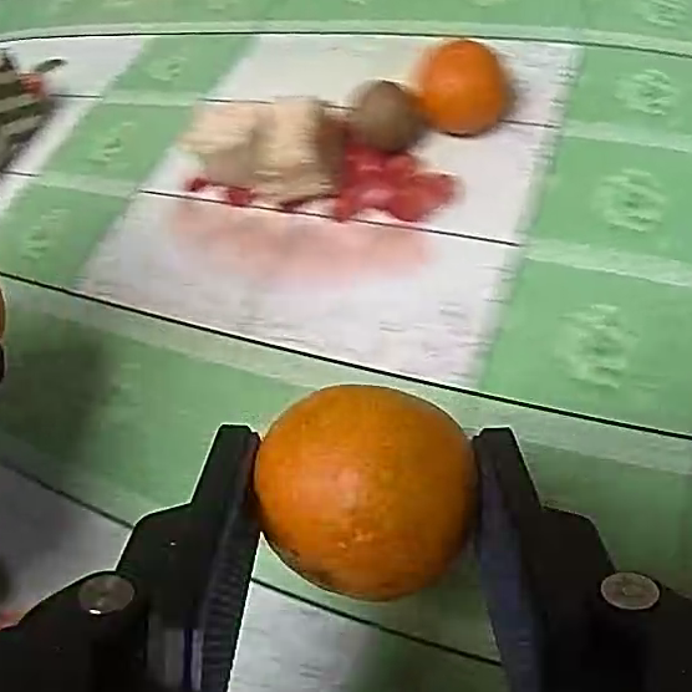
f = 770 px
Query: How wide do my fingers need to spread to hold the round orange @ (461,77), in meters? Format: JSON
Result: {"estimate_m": 0.029}
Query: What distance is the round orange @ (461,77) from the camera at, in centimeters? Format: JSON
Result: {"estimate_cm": 22.6}
